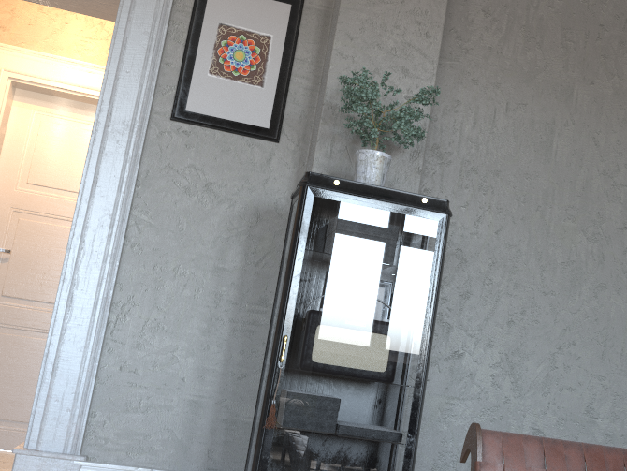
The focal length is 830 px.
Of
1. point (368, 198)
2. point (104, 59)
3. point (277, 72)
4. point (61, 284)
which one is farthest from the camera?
point (104, 59)

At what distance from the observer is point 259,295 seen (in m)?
3.54

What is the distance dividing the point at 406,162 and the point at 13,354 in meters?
2.99

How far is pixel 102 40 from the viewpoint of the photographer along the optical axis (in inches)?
212

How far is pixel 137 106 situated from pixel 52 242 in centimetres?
211

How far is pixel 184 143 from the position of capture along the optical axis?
11.7ft

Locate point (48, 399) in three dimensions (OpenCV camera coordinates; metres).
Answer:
(-1.02, 0.64, 3.35)

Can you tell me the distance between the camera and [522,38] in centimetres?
387

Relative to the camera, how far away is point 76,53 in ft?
17.6

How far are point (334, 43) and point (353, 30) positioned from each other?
0.10 metres

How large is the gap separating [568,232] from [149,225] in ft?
6.17

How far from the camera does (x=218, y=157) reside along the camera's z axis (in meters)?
3.58

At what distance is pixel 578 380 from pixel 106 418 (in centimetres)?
206

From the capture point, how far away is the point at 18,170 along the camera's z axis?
5393mm

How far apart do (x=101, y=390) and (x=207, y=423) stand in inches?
17.1

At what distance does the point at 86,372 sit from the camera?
339cm

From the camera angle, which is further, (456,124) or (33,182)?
(33,182)

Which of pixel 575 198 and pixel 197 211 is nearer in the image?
pixel 197 211

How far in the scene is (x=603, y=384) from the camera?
3.72 meters

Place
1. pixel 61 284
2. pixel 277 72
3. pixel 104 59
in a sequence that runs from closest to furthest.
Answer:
pixel 61 284, pixel 277 72, pixel 104 59

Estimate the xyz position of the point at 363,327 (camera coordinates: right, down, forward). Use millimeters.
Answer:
(179, 328, 2958)

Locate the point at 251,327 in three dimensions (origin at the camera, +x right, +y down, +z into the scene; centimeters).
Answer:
(-26, 38, 352)
